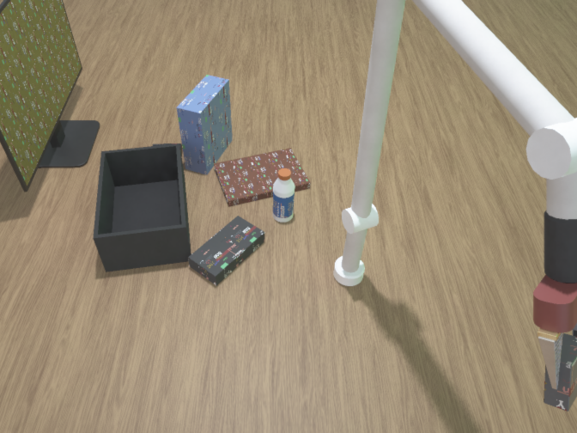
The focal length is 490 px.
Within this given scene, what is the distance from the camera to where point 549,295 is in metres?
0.532

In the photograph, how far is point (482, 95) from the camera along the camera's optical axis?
1694 mm

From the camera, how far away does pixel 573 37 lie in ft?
6.579

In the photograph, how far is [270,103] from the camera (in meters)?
1.624

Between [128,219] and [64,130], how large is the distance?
1.487ft

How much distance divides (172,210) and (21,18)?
58.8cm

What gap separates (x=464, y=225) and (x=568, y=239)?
30.29 inches

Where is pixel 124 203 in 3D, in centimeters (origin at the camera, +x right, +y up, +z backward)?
(-43.5, 3.5, -127.9)

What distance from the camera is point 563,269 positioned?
0.537 m

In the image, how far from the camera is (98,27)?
196.1cm

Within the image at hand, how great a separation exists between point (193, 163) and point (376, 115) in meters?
0.671

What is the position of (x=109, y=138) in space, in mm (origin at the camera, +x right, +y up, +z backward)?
(-545, 236, -1469)

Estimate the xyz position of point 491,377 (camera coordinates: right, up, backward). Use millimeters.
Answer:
(398, -317, -991)

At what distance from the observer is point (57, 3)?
1.387m

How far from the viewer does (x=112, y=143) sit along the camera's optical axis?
1.455 meters

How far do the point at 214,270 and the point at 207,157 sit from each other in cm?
37.4

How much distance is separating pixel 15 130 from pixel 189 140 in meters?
0.416

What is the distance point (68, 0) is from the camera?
6.997 ft
